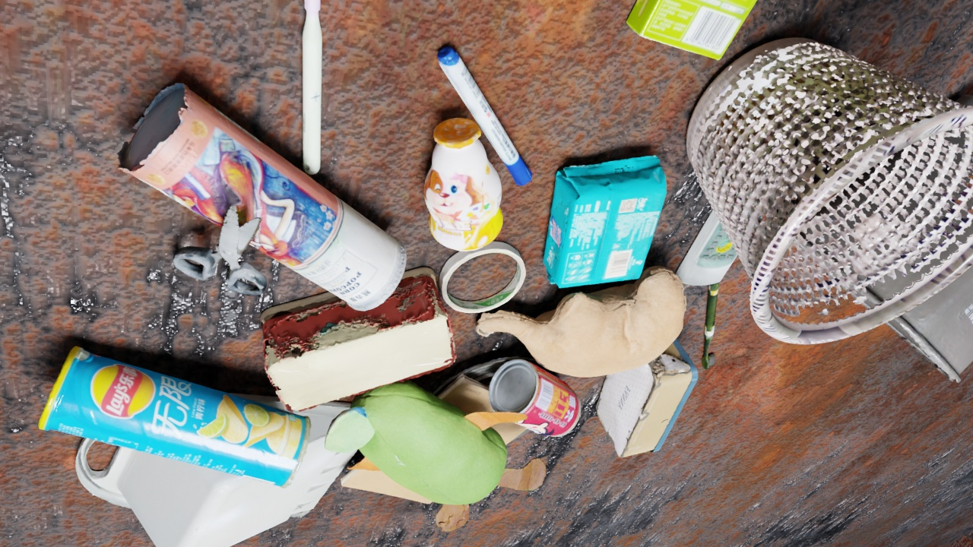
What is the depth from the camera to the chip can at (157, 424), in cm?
61.9
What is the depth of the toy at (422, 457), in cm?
73.5
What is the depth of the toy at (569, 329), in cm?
74.3
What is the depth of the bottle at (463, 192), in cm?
56.2
